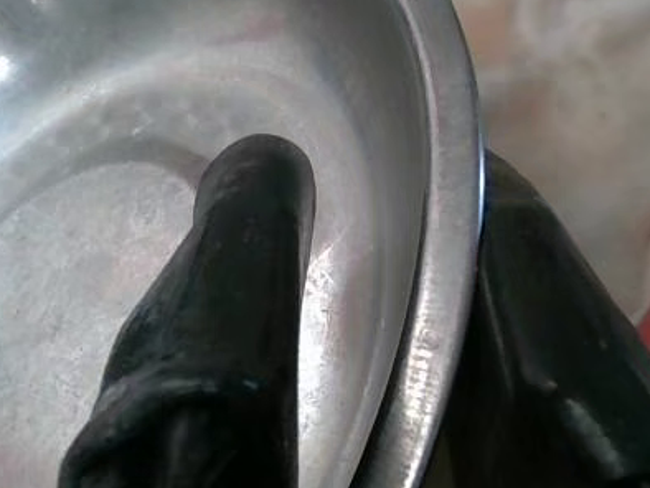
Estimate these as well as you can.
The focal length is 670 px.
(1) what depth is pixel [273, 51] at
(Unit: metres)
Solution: The range from the camera to pixel [273, 51] is 0.148 m.
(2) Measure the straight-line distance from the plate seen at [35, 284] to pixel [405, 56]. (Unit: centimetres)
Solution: Going straight from the plate seen at [35, 284] to pixel [405, 56] covers 10.7 cm.
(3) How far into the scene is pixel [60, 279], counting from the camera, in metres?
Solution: Pixel [60, 279] is at a depth of 0.155 m.
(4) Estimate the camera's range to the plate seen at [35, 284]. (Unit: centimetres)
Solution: Measured from the camera, the plate seen at [35, 284] is 15.9 cm away.
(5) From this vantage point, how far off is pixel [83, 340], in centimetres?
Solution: Pixel [83, 340] is at a depth of 14.2 cm.
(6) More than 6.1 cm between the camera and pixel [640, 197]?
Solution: yes
